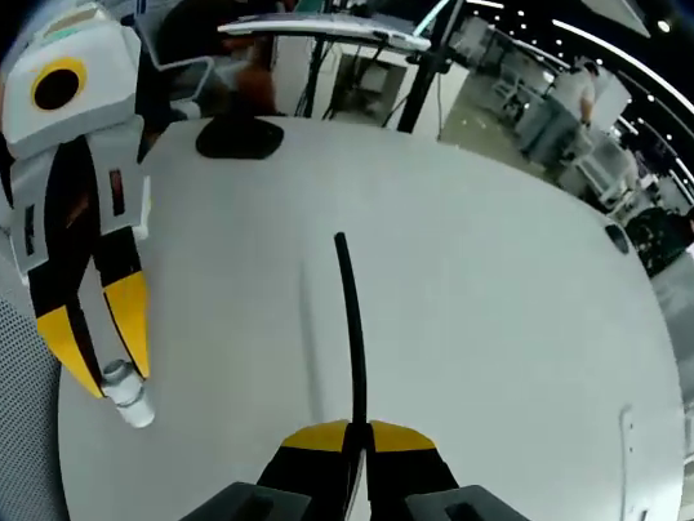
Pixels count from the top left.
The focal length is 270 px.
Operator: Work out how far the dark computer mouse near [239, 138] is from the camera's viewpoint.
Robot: 25 centimetres
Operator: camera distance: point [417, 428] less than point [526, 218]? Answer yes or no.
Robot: yes
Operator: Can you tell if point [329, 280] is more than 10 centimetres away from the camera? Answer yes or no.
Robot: yes
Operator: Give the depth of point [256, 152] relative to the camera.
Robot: 25 centimetres
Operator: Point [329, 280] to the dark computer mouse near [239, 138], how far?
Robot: 18 centimetres
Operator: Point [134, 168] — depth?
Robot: 10 centimetres
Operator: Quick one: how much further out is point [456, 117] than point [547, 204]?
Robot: 230 centimetres
